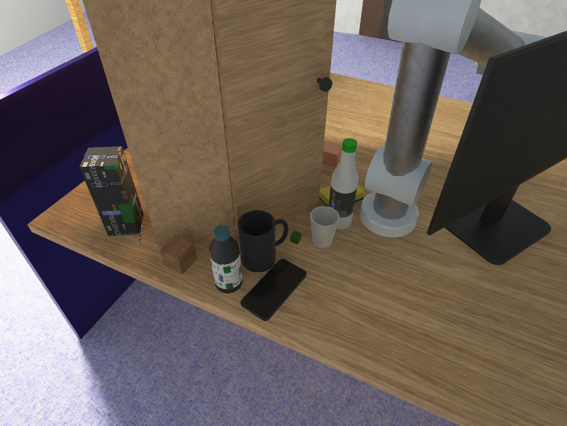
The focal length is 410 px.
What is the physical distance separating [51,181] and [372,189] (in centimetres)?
86.0

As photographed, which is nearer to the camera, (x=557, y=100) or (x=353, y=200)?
(x=557, y=100)

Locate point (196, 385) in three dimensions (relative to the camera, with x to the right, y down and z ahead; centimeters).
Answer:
(-27.9, 55.3, 133.0)

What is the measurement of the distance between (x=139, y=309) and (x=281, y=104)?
3.522 ft

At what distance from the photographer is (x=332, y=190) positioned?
0.940m

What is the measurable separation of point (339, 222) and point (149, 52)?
0.554m

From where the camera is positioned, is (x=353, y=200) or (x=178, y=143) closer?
(x=178, y=143)

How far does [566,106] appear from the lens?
31.34 inches

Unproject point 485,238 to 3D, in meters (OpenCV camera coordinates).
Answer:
(0.474, 0.061, 0.967)

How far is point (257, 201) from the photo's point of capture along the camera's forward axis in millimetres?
913

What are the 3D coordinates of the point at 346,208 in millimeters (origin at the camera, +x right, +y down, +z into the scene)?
(145, -11, 954)

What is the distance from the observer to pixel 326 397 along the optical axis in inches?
51.38

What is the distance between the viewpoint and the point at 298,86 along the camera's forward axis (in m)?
0.791

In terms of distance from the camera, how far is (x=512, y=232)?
98.3 centimetres

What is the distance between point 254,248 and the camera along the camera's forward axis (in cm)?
85.0

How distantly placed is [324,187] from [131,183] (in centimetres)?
48.7

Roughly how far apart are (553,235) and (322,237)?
563 mm

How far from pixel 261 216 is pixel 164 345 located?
0.789 meters

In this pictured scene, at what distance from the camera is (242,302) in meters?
0.840

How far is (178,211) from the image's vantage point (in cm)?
88.8

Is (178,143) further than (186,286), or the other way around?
(186,286)
